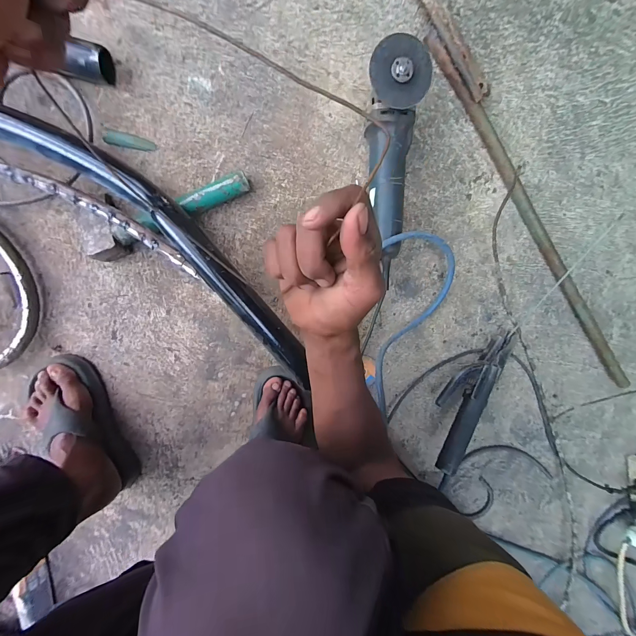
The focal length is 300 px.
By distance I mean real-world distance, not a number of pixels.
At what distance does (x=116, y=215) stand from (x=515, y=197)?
63.5 cm

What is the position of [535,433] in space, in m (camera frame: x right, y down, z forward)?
(0.447, 0.237, 0.608)

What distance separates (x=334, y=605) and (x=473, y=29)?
0.728m

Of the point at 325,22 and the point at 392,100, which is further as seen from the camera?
the point at 325,22

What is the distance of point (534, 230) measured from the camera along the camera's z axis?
520 millimetres

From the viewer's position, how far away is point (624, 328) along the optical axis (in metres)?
0.590

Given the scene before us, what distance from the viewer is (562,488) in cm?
62.2

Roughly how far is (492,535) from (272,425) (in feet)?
1.823

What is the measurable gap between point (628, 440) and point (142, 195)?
102.9 centimetres

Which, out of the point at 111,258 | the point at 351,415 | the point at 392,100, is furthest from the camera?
the point at 111,258

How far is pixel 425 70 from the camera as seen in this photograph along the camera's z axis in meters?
0.400

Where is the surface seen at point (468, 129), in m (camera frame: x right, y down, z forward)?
(0.256, -0.320, 0.503)

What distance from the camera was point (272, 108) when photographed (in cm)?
46.9

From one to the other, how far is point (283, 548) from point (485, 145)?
62.1 centimetres

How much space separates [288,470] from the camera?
15.2 centimetres

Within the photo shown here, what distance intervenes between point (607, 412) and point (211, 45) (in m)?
0.998

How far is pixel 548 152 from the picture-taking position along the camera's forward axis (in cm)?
51.8

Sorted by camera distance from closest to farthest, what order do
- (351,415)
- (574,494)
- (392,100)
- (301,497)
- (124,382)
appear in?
(301,497), (351,415), (392,100), (124,382), (574,494)

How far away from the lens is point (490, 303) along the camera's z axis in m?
0.553

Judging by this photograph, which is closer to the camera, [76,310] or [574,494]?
[76,310]

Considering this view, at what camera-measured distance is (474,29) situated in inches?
18.91

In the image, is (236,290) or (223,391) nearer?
(236,290)

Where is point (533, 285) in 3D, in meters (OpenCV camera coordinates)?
(0.406, -0.061, 0.556)
